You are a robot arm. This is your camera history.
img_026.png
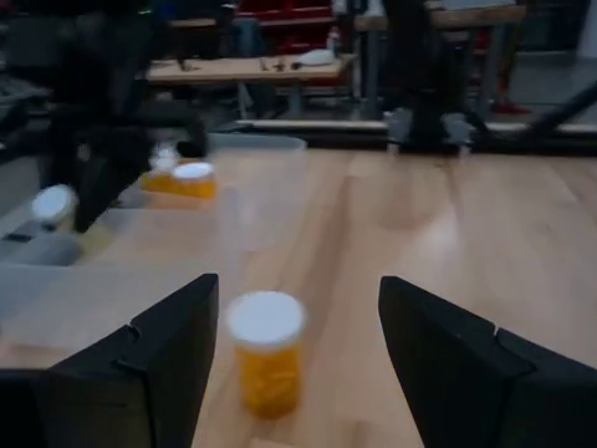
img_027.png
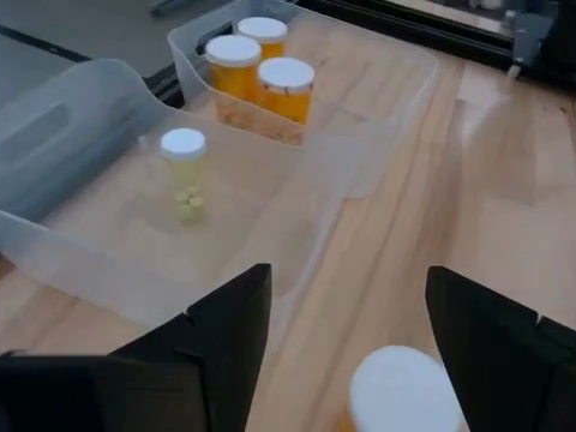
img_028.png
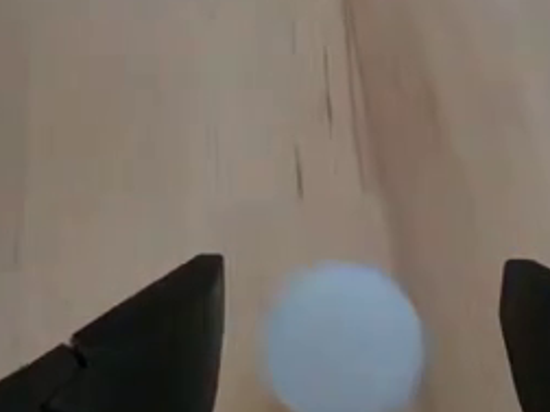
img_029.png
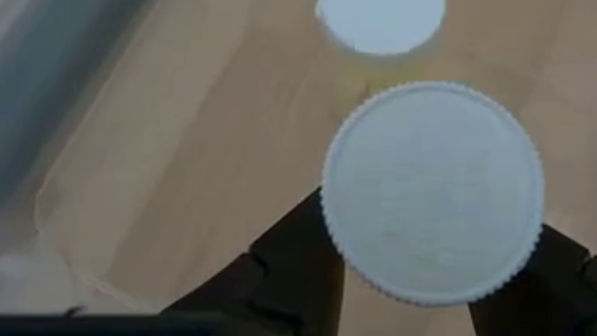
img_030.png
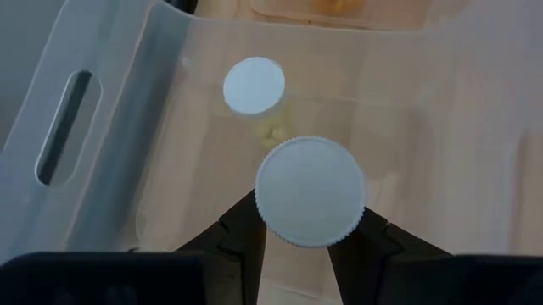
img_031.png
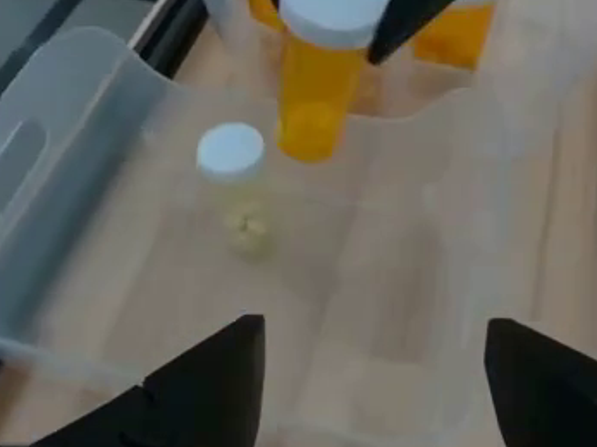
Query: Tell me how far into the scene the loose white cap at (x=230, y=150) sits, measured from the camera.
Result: It's about 22.1cm away.
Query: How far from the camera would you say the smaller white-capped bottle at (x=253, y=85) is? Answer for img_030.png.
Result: Close to 11.2cm.
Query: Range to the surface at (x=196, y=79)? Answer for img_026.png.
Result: 220.3cm.
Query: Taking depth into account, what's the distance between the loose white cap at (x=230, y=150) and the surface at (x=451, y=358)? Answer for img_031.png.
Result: It's about 12.7cm.
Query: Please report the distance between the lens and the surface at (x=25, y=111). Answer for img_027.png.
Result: Its depth is about 24.0cm.
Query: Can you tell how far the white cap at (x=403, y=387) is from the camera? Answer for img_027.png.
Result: The depth is 15.7cm.
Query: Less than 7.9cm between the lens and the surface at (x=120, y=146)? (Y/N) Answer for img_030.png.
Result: N
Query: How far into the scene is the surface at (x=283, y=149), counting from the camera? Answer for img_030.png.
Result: Its depth is about 6.8cm.
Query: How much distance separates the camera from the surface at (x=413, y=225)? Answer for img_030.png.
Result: Approximately 15.1cm.
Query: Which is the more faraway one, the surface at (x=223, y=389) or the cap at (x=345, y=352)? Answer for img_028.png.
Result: the surface at (x=223, y=389)
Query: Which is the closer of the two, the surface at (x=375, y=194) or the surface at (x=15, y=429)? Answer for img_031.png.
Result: The surface at (x=15, y=429) is closer to the camera.
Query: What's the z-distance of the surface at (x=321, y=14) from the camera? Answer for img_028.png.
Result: It's roughly 20.9cm from the lens.
